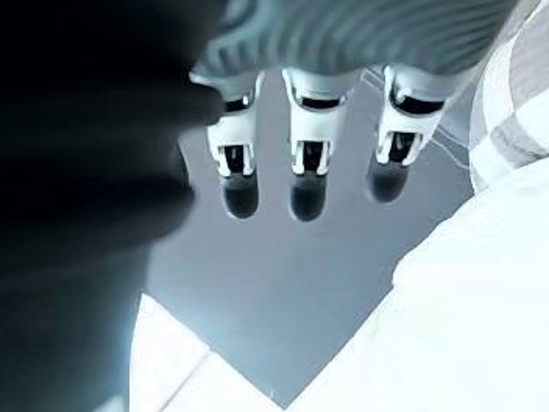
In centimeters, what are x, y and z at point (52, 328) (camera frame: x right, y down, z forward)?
(-2.9, 1.6, 5.8)

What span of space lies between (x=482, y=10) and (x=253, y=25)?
42mm

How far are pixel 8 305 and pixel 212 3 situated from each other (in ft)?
0.148

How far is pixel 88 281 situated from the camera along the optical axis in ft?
0.192

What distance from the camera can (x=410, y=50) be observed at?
9.9cm

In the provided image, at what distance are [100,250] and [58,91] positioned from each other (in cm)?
1.9

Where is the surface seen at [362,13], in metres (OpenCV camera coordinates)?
(0.014, -0.031, 0.086)

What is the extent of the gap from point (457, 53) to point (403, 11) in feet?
0.070

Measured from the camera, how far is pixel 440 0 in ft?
0.285

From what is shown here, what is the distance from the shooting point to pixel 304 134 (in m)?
0.174

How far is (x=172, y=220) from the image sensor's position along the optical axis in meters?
0.066

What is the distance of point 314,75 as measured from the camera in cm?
10.0

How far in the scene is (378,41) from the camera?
0.307 feet

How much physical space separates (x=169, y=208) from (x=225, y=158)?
11.1 cm

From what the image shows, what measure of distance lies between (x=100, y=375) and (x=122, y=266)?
18mm

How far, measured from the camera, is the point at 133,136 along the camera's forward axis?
0.060 m

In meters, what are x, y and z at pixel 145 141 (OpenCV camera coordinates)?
(-0.016, -0.008, 0.061)

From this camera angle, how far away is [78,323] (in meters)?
0.060
